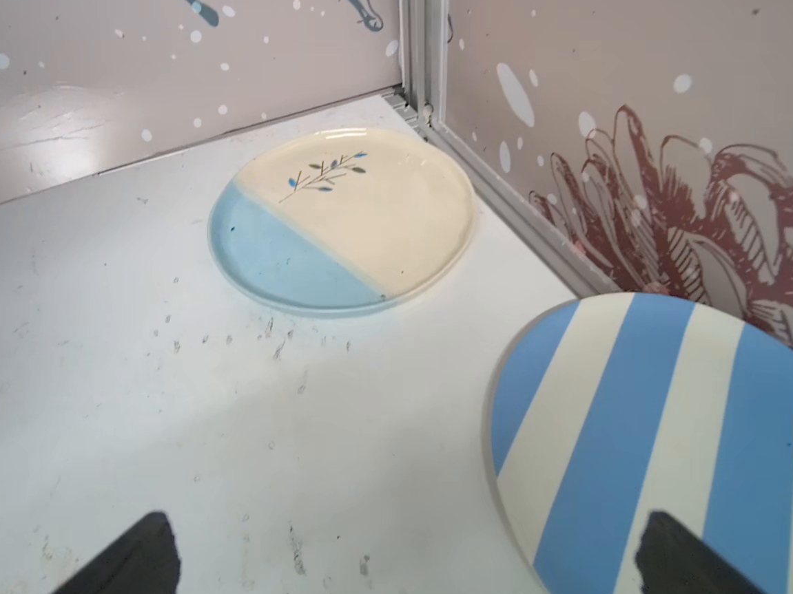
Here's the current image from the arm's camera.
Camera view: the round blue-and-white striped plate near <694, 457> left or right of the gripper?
Right
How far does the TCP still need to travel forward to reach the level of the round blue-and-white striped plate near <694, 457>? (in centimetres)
12.1 centimetres
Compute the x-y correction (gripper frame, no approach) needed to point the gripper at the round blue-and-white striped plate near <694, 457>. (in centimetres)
Right 15.5 centimetres, then down 10.7 centimetres
